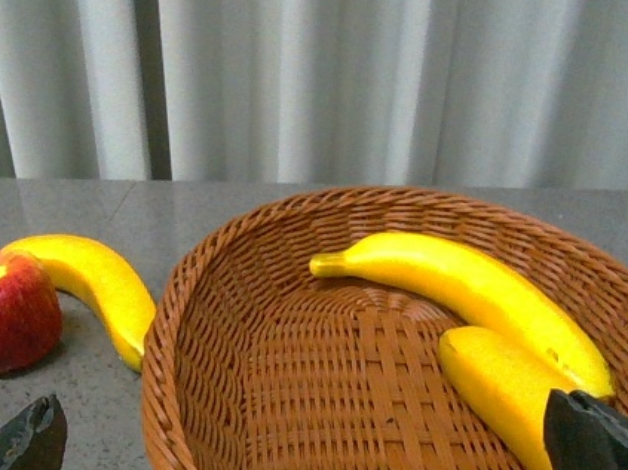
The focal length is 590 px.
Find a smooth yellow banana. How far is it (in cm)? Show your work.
Pixel: (440, 269)
Edges: (354, 245), (598, 350)
Span in the image = √((598 − 354)² + (350 − 245)²) = 266 px
Real span ≈ 15.4 cm
Distance from the camera = focal length × real span / span in the image = 590 × 15.4 / 266 = 34.2 cm
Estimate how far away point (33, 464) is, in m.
0.086
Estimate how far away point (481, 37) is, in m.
0.568
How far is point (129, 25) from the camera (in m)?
0.560
